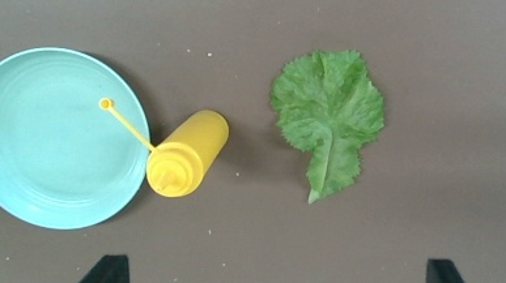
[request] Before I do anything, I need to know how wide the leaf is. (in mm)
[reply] ~110 millimetres
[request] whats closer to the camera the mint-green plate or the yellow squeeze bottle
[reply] the yellow squeeze bottle
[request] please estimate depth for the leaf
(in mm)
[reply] ~540 millimetres
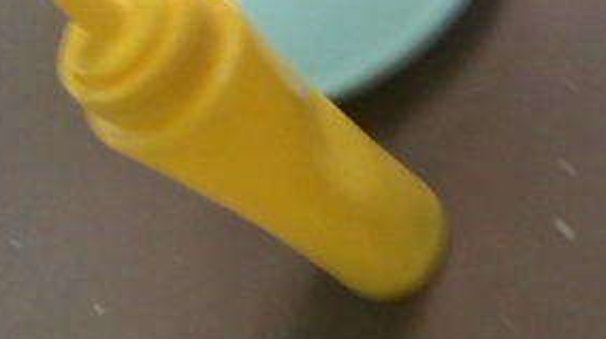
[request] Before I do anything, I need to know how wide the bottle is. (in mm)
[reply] ~41 millimetres
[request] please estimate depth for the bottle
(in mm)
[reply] ~185 millimetres
